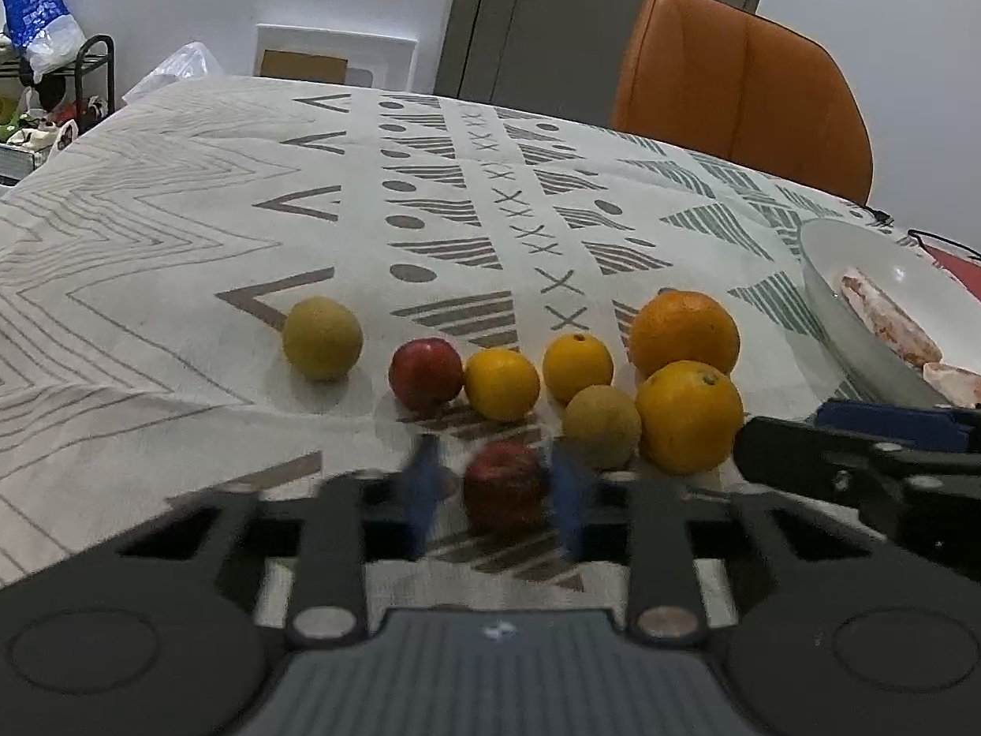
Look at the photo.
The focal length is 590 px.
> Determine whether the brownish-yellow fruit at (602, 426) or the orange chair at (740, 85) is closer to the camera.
the brownish-yellow fruit
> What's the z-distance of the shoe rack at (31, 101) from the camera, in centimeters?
119.7 cm
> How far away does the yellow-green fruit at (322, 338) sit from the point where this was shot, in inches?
6.9 in
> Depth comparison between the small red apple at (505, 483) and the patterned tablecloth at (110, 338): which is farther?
the patterned tablecloth
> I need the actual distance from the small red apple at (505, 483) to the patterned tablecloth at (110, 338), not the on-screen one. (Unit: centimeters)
14.1 cm
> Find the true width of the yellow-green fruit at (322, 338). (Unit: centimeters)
2.7 cm
